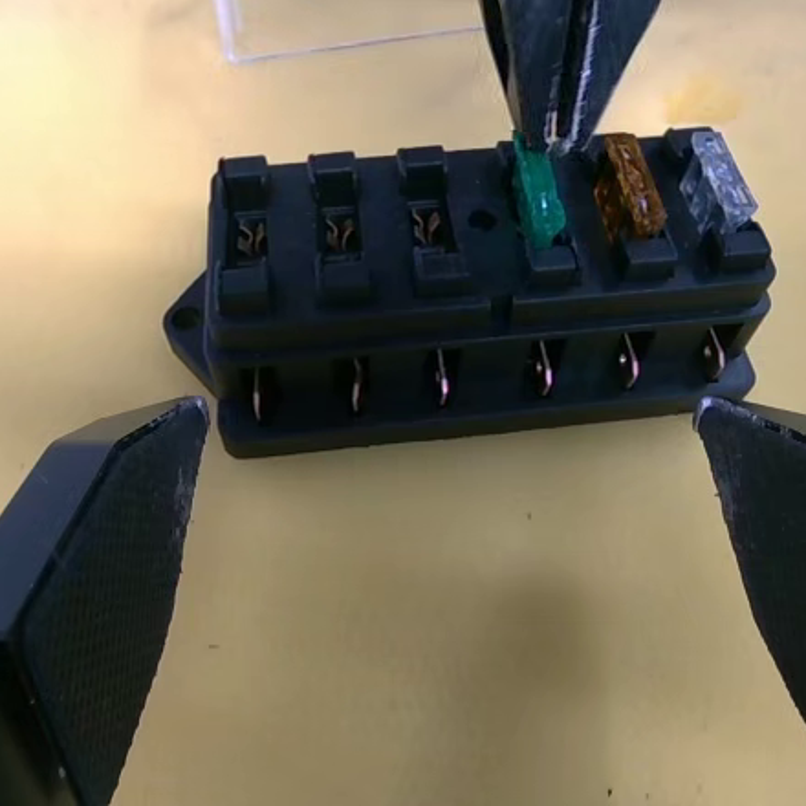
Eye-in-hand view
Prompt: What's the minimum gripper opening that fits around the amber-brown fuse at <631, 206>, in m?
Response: 0.010 m

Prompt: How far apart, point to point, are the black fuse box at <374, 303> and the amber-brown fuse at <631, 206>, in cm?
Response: 4.8 cm

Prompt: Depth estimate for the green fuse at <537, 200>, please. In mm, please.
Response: 127 mm

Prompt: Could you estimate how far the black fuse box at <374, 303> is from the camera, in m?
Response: 0.123 m

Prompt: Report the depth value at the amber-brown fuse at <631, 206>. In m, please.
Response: 0.126 m

